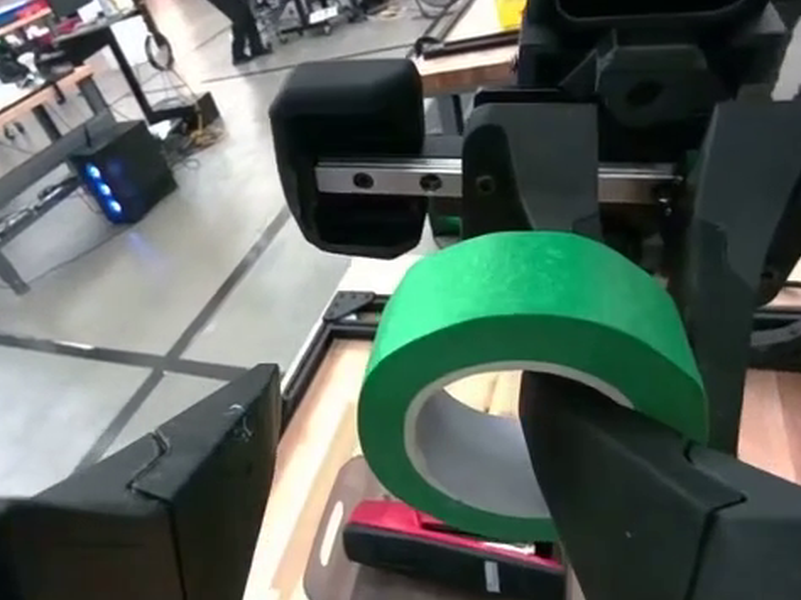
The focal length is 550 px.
I need to point straight at the red stapler at 453,546. How much left/right, how much up/down (centimeters)?
Answer:
Adjust 7.0 cm to the right and 28.5 cm down.
How far is the red stapler at 453,546 in front of your fingers, counting only the direction they point (centimeters)?
Answer:
Around 25.9 cm forward.
